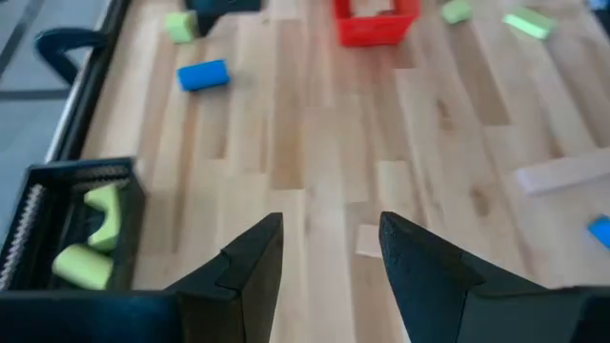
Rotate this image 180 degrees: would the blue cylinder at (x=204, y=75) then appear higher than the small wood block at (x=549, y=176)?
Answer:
no
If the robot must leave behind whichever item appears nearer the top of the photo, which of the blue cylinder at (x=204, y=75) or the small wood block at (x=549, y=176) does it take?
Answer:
the small wood block
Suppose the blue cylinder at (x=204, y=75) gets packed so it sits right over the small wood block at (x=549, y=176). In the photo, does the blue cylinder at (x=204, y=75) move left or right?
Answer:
right
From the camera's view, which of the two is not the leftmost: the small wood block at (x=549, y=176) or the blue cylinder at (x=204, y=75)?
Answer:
the small wood block
